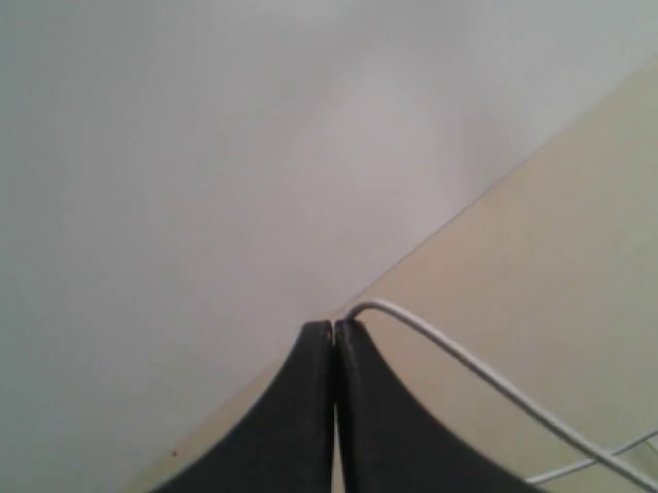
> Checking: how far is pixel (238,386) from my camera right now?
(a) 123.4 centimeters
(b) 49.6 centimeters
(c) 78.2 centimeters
c
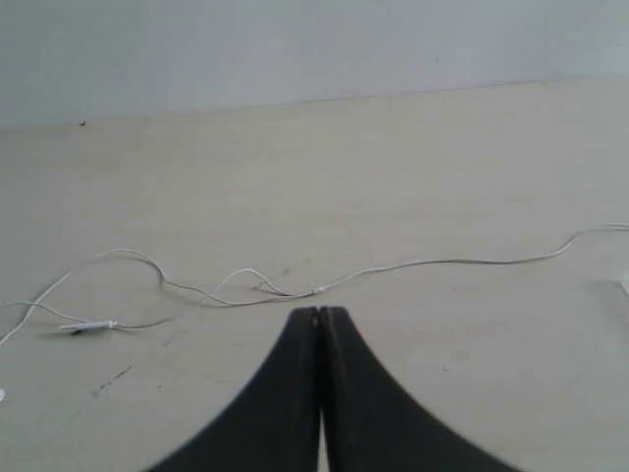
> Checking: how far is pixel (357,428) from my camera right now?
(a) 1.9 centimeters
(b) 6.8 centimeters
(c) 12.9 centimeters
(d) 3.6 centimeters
b
